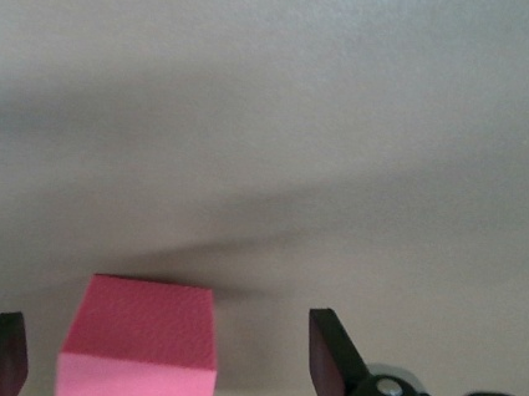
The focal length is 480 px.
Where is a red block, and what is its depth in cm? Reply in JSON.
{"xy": [138, 354], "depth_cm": 18.7}
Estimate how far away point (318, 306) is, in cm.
23.6
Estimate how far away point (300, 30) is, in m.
0.207
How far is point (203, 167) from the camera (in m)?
0.220
